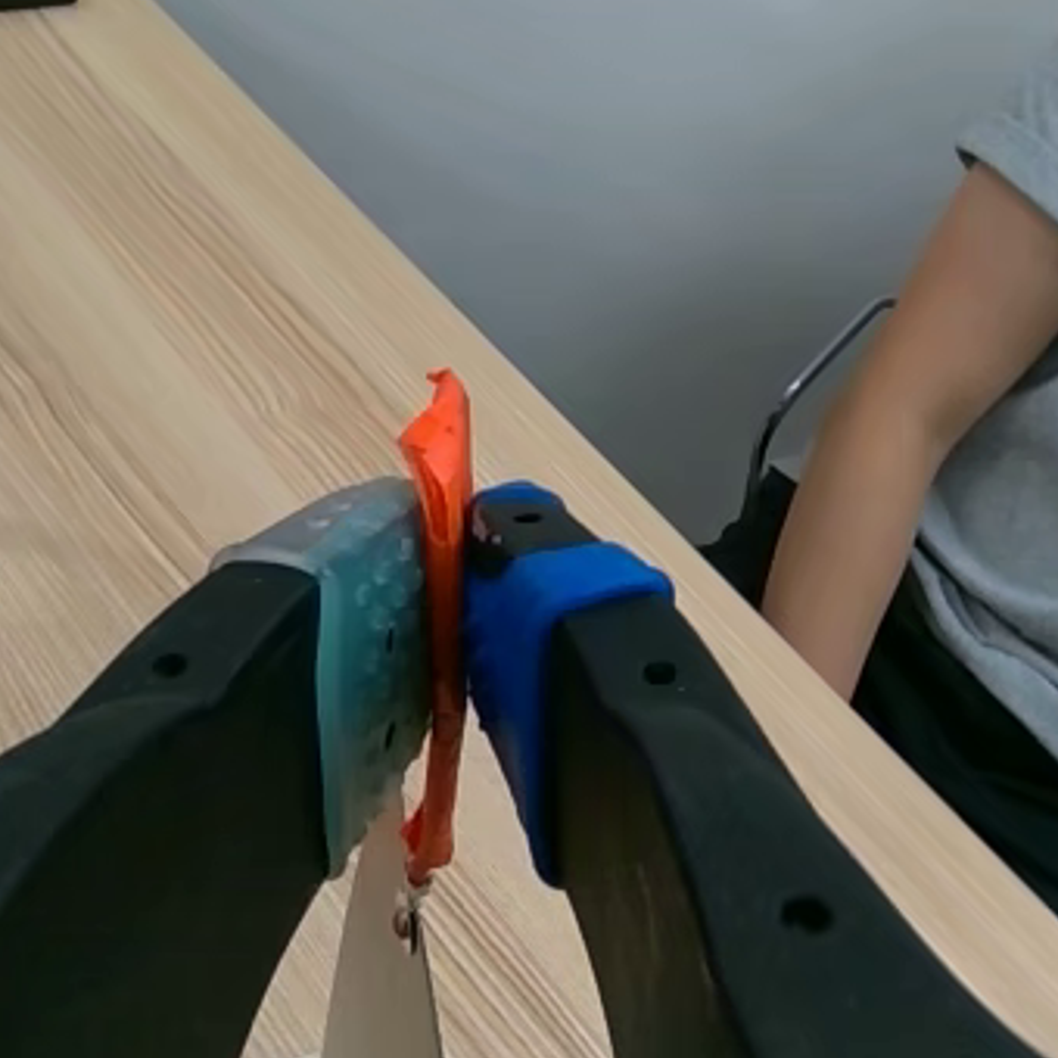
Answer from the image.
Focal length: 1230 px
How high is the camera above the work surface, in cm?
~42.7 centimeters
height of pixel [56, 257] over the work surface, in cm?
~0.0 centimeters
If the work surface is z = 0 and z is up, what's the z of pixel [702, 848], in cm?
~36.4 centimeters
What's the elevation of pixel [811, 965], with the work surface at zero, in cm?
~37.0 centimeters
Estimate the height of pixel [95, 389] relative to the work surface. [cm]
~0.0 centimeters
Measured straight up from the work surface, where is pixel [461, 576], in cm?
~32.9 centimeters
